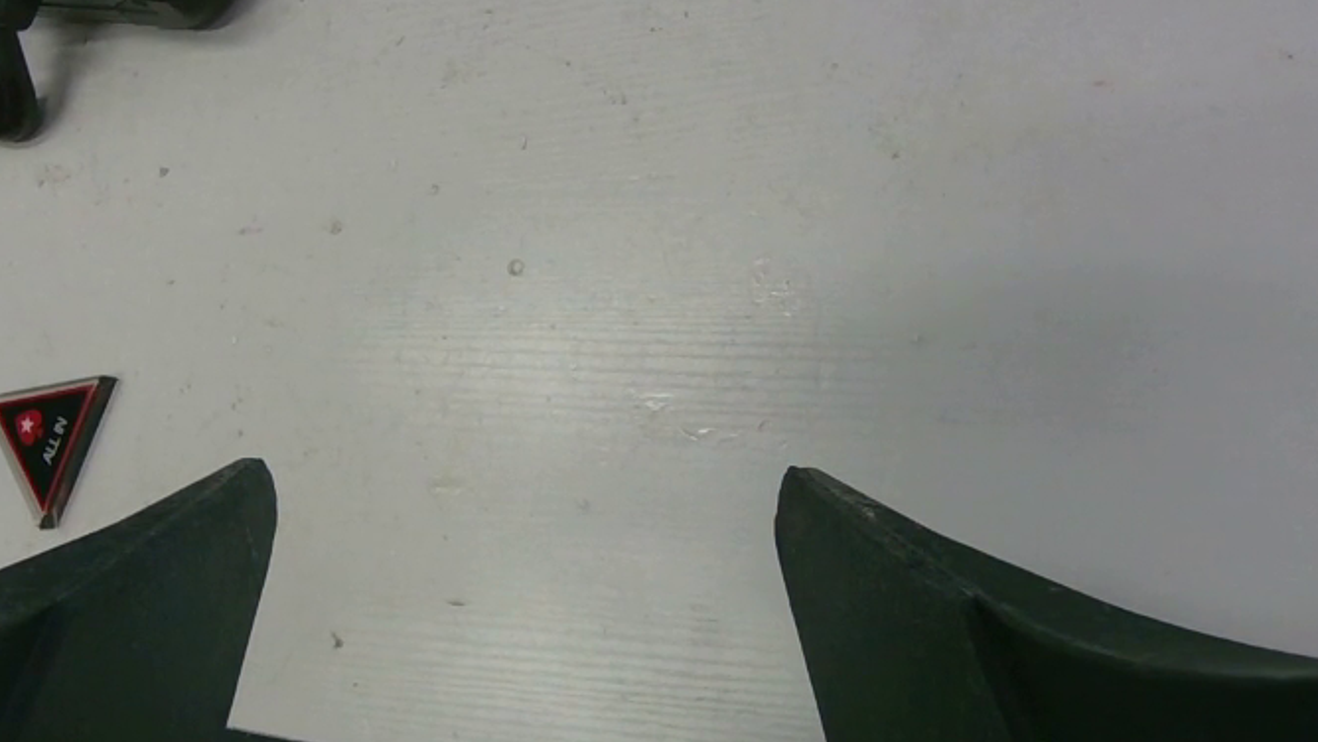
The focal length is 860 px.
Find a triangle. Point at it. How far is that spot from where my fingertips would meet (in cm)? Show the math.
Where the fingertips would meet: pixel (522, 478), depth ≈ 14.9 cm
Triangle: pixel (44, 419), depth ≈ 36.5 cm
Ahead = object depth - fingertip depth = 36.5 - 14.9 = 21.6 cm
Right of the fingertips ≈ -21.0 cm
Down from the fingertips ≈ 0.1 cm
Total distance = sqrt(ahead^2 + right^2 + down^2) = sqrt(21.6^2 + (-21.0)^2 + 0.1^2) = 30.1 cm
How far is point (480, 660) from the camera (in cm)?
29.5
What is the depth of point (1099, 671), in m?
0.064
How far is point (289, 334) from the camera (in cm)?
33.6
